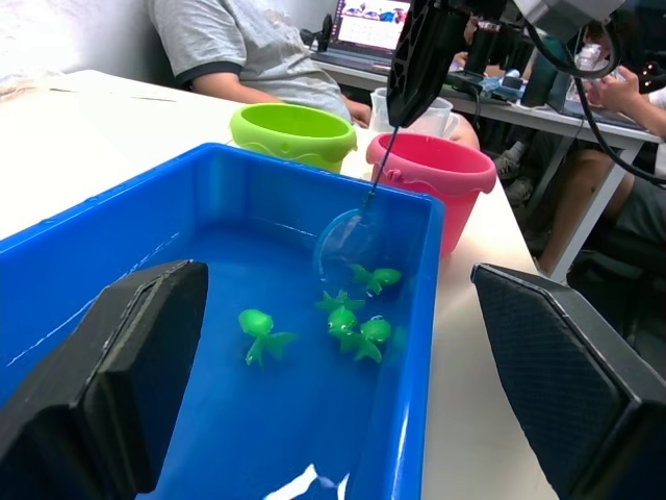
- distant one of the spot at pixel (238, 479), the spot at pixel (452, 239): The spot at pixel (452, 239).
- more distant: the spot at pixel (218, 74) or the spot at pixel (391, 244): The spot at pixel (218, 74).
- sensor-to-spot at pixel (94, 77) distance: 0.76 metres.
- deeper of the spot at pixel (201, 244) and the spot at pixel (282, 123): The spot at pixel (282, 123).
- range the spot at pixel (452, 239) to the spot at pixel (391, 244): 0.07 metres.
